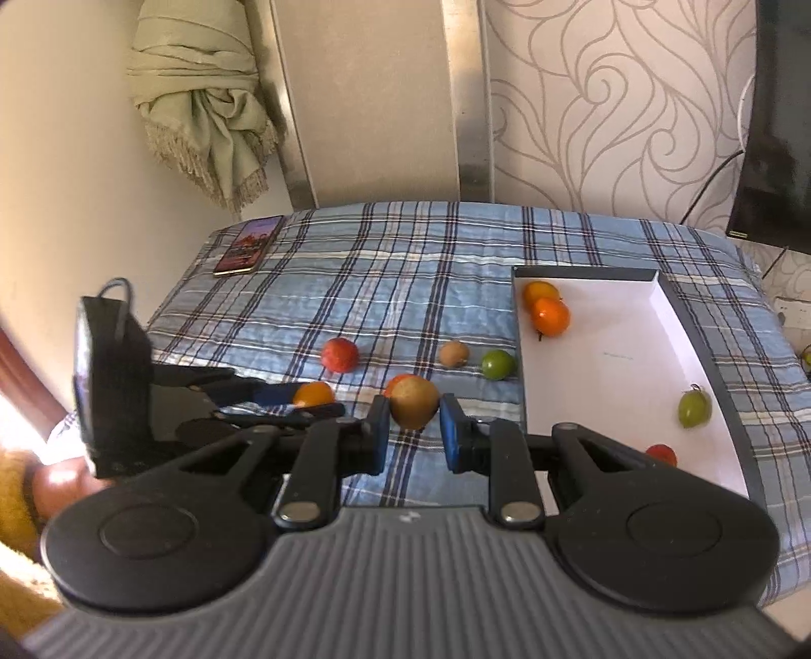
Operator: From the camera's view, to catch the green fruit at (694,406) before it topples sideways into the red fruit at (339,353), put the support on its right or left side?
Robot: left
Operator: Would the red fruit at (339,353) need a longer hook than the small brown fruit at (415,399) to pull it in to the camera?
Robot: yes
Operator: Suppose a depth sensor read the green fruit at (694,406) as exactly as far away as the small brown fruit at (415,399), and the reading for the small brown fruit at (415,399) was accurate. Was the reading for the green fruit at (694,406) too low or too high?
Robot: too low
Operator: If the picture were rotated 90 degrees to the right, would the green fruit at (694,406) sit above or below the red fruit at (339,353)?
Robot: below
